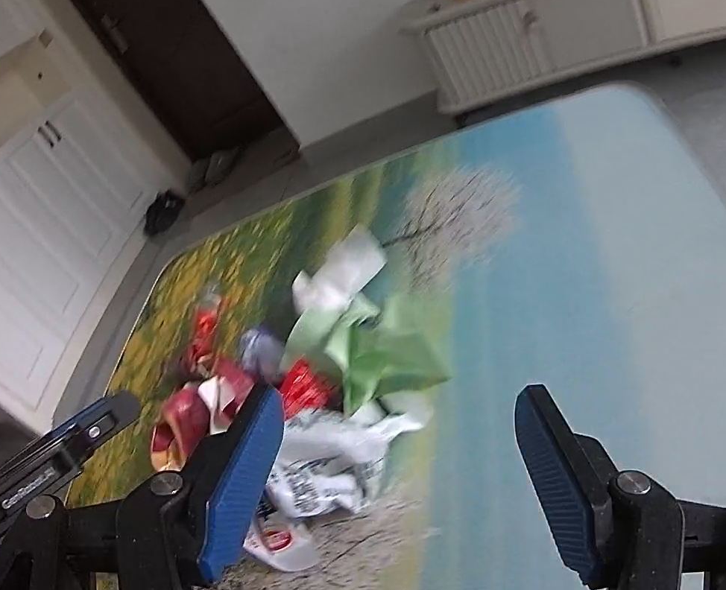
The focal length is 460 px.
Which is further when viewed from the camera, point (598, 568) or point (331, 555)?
point (331, 555)

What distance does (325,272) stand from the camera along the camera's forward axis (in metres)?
0.316

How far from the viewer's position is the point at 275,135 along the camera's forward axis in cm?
222.2

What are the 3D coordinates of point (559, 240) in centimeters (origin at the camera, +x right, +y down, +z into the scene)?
(12.1, -3.3, 26.4)

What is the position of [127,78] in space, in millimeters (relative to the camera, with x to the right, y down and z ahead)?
(-1350, -1190, 2130)

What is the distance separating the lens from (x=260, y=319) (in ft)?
1.234

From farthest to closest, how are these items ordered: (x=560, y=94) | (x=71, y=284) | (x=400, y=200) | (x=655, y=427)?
1. (x=71, y=284)
2. (x=560, y=94)
3. (x=400, y=200)
4. (x=655, y=427)

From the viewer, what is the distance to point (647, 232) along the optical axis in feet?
0.755

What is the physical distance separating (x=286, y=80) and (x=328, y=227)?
1314mm

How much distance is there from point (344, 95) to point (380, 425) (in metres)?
1.489

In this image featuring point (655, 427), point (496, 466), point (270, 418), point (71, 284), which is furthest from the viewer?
point (71, 284)

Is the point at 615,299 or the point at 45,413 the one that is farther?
the point at 45,413

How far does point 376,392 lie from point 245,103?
2278 millimetres

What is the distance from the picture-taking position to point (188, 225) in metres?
2.099

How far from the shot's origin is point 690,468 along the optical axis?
0.145 meters

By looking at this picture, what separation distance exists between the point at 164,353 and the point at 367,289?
0.766ft

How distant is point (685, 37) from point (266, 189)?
1611 millimetres

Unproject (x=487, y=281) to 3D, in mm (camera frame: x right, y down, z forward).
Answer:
(76, -8, 274)

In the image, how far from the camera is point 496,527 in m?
0.178

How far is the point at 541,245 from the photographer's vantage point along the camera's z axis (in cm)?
26.9

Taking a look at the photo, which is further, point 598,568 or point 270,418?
point 270,418

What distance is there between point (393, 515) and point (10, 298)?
6.516 feet

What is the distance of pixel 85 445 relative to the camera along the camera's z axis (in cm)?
20.8
